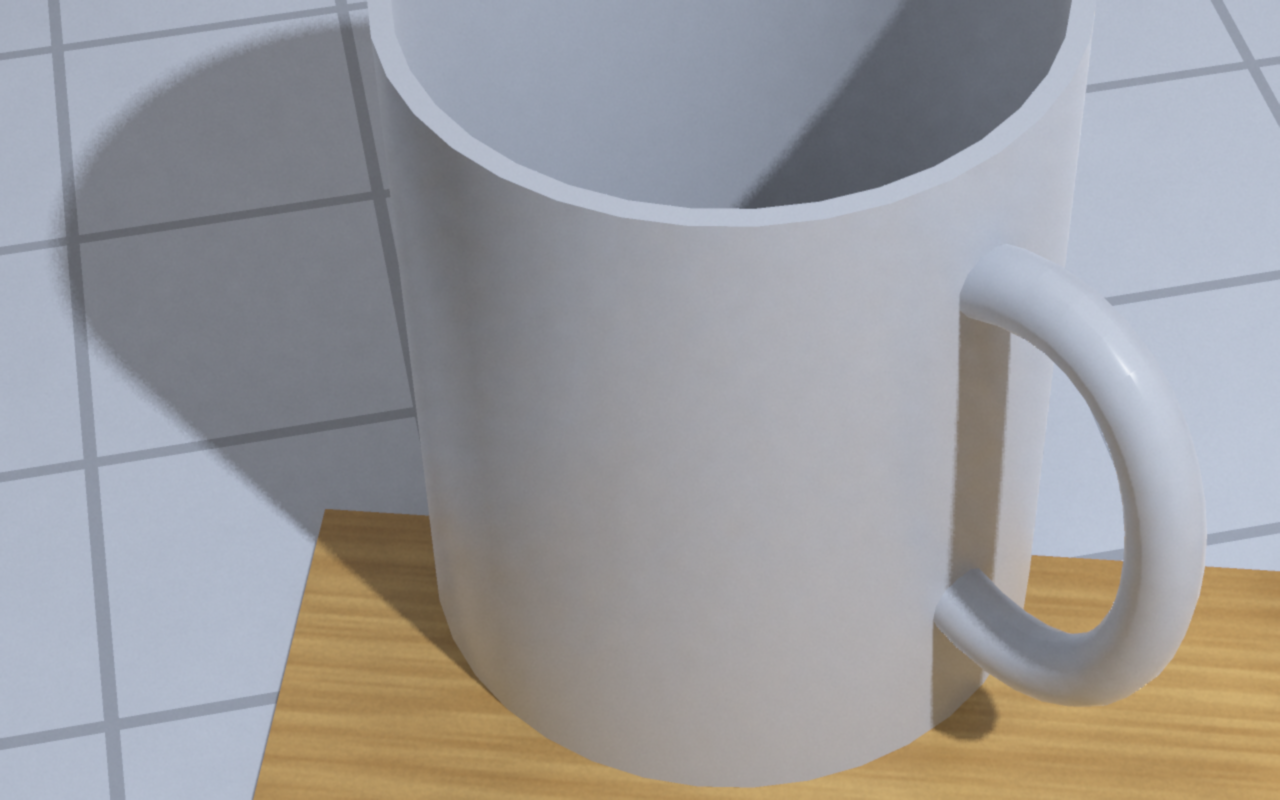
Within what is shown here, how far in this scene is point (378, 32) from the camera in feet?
1.137

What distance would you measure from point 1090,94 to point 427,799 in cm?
19.0

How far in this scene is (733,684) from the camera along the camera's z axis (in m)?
0.383

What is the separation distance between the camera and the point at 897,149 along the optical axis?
0.418m

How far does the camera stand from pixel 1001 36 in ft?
1.260

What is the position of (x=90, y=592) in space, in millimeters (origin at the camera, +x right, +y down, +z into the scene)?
(-85, 30, 429)

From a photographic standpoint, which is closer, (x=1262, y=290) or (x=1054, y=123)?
(x=1054, y=123)

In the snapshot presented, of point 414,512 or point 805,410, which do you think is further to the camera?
point 414,512

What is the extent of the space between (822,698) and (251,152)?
17.0 cm

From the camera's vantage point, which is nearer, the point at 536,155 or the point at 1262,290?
the point at 536,155

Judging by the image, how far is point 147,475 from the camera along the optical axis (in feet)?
1.462

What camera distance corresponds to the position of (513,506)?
373 millimetres

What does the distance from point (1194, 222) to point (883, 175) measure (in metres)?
0.082

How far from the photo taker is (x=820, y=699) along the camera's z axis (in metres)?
0.387

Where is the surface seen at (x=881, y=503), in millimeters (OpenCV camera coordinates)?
(31, 13, 361)

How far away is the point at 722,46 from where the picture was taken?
415mm

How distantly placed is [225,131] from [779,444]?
0.618 feet
